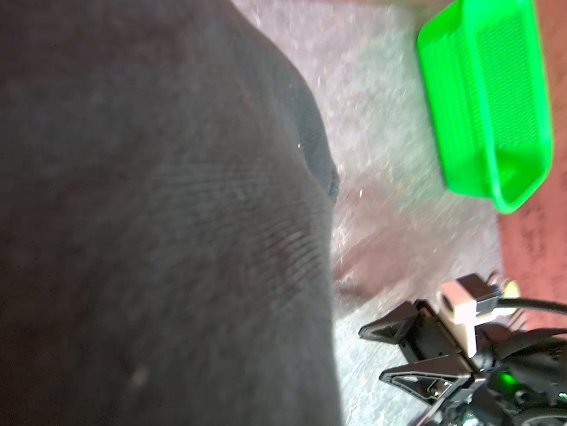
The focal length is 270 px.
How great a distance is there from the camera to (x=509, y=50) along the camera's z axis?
60.6 centimetres

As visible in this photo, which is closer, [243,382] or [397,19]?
[243,382]

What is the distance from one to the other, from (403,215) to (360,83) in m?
0.231

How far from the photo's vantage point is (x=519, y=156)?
25.95 inches

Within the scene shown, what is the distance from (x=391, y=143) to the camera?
504 millimetres

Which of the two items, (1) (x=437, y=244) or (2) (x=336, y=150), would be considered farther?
(1) (x=437, y=244)

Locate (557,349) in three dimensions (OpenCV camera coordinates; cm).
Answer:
(29.2, 13.7, 33.9)

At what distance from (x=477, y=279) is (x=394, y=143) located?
25.5 centimetres

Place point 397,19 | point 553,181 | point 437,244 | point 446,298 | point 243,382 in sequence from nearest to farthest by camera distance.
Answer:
point 243,382, point 446,298, point 397,19, point 437,244, point 553,181

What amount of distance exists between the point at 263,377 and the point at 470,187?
23.72 inches

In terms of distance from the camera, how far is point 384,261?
0.498 meters

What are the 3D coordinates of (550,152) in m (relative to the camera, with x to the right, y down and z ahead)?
(0.548, -0.120, 0.632)

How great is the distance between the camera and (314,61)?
1.312 ft

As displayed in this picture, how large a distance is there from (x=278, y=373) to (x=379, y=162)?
465 millimetres

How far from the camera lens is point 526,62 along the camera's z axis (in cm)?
59.9

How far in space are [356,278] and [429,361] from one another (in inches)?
5.59

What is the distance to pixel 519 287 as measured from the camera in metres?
0.807

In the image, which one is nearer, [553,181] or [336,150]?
[336,150]

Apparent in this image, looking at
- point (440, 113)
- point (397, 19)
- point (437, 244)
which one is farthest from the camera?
point (437, 244)

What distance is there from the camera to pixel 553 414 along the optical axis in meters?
0.362

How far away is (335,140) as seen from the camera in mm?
427

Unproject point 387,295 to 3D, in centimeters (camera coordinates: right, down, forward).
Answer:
(17.6, 13.2, 50.4)

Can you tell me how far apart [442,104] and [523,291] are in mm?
572
